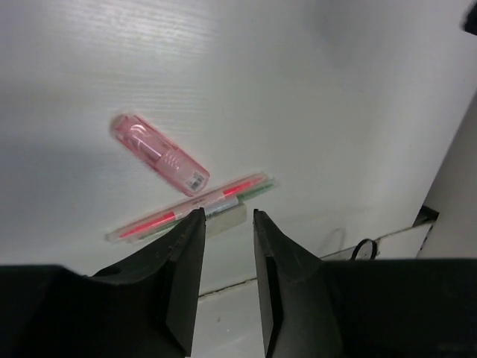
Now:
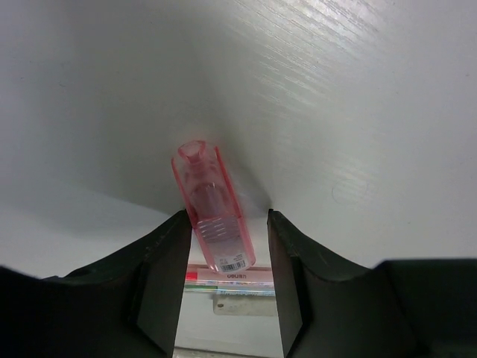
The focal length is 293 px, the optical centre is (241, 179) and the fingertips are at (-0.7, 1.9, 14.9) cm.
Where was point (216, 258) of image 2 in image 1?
[183, 183]
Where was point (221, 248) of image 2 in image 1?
[181, 174]
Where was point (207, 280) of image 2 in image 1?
[182, 212]
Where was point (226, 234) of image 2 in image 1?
[177, 162]
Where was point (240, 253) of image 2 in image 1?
[194, 171]
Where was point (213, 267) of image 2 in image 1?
[186, 190]
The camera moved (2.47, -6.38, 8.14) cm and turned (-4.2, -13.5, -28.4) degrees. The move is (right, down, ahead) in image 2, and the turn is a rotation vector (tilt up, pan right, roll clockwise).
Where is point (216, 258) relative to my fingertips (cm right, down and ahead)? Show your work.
Match in image 1: (183, 183)
Lens distortion: small
Without the rotation = (183, 183) rotated by (4.2, 13.5, 28.4) degrees = (260, 151)
Shift in y = 151 - 258 = -107 px
Pixels from centre = 151 - 179 = -28 px
Depth = (focal length * move down - pixels from centre * move ahead) / shift = (293 * (-6.38) - (-28) * 8.14) / (-107) = (-1869.34 - (-227.92)) / (-107) = -1641.42 / (-107) = 15.3 cm
Right of the camera = (x - centre x) * depth / focal length = (216 - 241) * 15.3 / 293 = -1.3 cm
Down from the camera = (y - centre y) * depth / focal length = (258 - 179) * 15.3 / 293 = 4.1 cm
Offset = (right, down, depth) - fingertips = (-1.3, 4.1, 15.3) - (-0.7, 1.9, 14.9) = (-0.6, 2.2, 0.4) cm
If I closed now, would that point be between the fingertips? maybe
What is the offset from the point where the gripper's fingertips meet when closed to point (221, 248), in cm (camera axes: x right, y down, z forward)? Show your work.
Match in image 1: (181, 174)
Lens distortion: small
Without the rotation = (181, 174) rotated by (4.2, 13.5, 28.4) degrees = (263, 143)
Shift in y = 143 - 248 = -105 px
Pixels from centre = 143 - 179 = -36 px
Depth = (focal length * move down - pixels from centre * move ahead) / shift = (293 * (-6.38) - (-36) * 8.14) / (-105) = (-1869.34 - (-293.04)) / (-105) = -1576.3 / (-105) = 15.0 cm
Right of the camera = (x - centre x) * depth / focal length = (221 - 241) * 15.0 / 293 = -1.0 cm
Down from the camera = (y - centre y) * depth / focal length = (248 - 179) * 15.0 / 293 = 3.5 cm
Offset = (right, down, depth) - fingertips = (-1.0, 3.5, 15.0) - (-0.7, 1.9, 14.9) = (-0.3, 1.6, 0.1) cm
If I closed now, would that point be between the fingertips? maybe
